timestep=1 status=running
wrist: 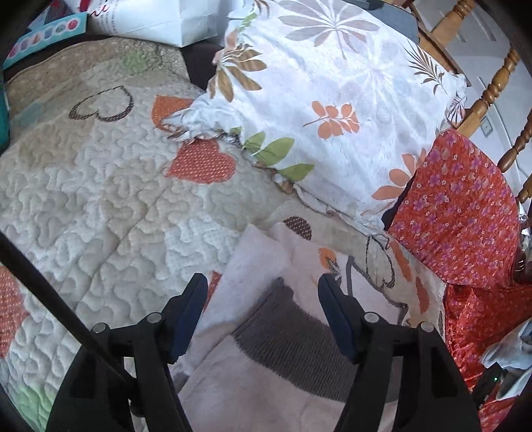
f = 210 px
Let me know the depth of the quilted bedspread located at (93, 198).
15.1 centimetres
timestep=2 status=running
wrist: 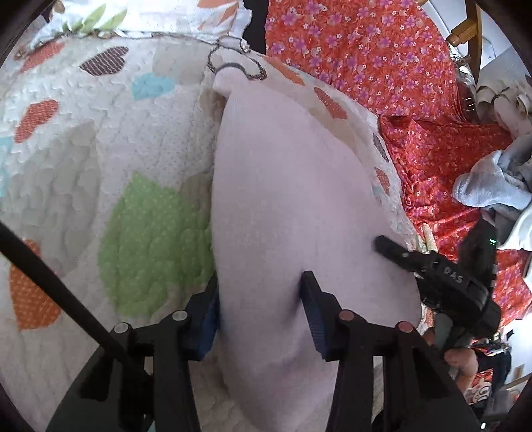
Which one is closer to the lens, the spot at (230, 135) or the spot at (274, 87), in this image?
the spot at (230, 135)
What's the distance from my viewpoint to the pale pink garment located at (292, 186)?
14.3 centimetres
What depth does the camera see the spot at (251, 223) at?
11.7 centimetres
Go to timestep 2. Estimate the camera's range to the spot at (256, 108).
15.9 centimetres
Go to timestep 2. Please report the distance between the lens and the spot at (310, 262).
13.1 centimetres
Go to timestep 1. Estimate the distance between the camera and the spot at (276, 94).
24.6 centimetres
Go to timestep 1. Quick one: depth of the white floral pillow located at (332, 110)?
24.7 centimetres
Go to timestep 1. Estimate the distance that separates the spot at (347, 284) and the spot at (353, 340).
21.8 centimetres
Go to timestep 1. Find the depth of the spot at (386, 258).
34.5 centimetres
